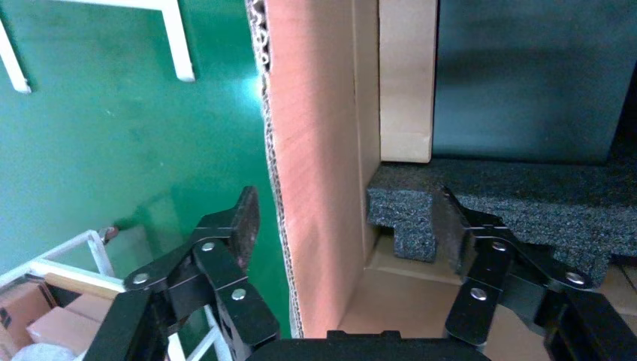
How far into the scene is the foam @ 488,203, counting from the camera? Answer in millimeters. Digits only. If something is missing from the image, reply absent. 276
In three-dimensional space, how far apart are the surface at 481,53 and the surface at 540,67? Answer in millimeters. Digits only. 52
Depth reading at the surface at 451,49? Answer in millimeters. Digits only. 315
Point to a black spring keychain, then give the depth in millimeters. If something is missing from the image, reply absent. absent
